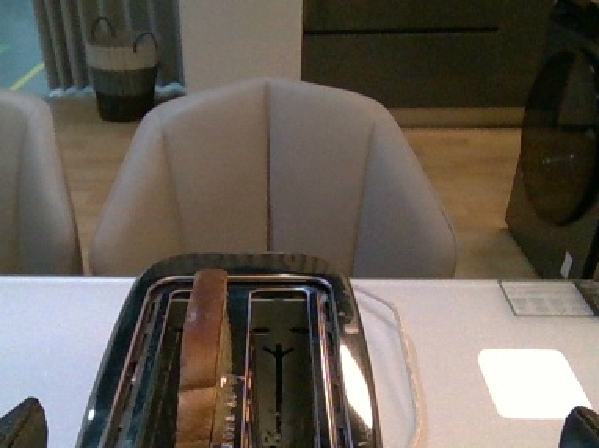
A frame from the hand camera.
Does the point at (206, 234) appear deeper in the image than the point at (328, 337)? Answer: Yes.
Does the point at (314, 414) appear deeper in the image than the point at (44, 202)? Answer: No.
How far is the point at (44, 202) to the point at (435, 210)? Measure in cm. Round it. Answer: Somewhere around 56 cm.
How much distance separates the camera from the point at (435, 210)? Measure in cm. Round it. Answer: 88 cm or so.
What is the distance between the camera and the point at (295, 135)? Measure in cm. Round it. Answer: Estimated at 93 cm.
Distance of the point at (339, 152) from the lens? Measure in cm. Round it. Answer: That's 93 cm.
Can you estimate how far the point at (339, 152) is from the point at (328, 337)? Measure in cm. Round it. Answer: About 57 cm apart.
Estimate, in the real 3D scene, the distance from the point at (295, 135) to the point at (206, 234). Measure in cm. Round it. Answer: I get 20 cm.
